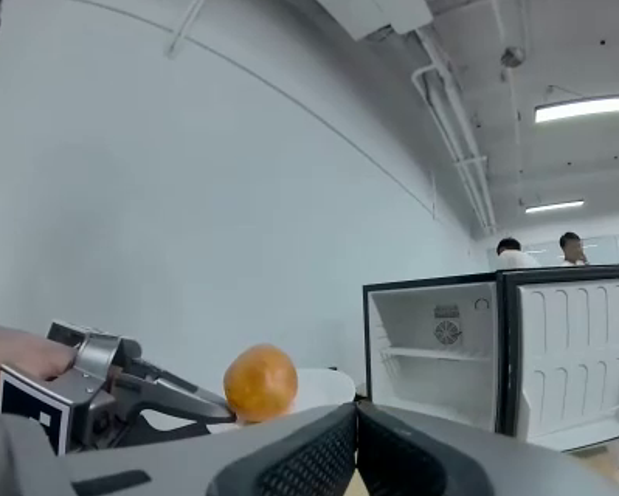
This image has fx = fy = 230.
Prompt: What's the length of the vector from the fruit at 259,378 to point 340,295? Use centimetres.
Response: Just about 88.0 centimetres.

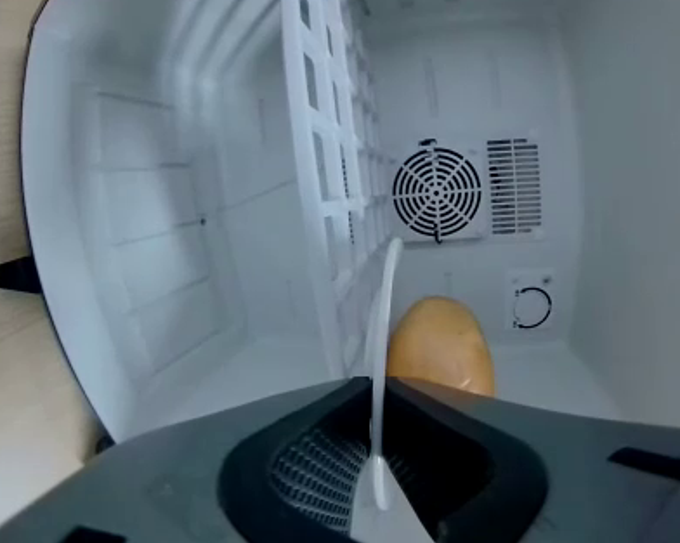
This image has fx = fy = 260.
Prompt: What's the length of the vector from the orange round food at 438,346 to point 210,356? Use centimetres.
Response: Just about 25.3 centimetres.

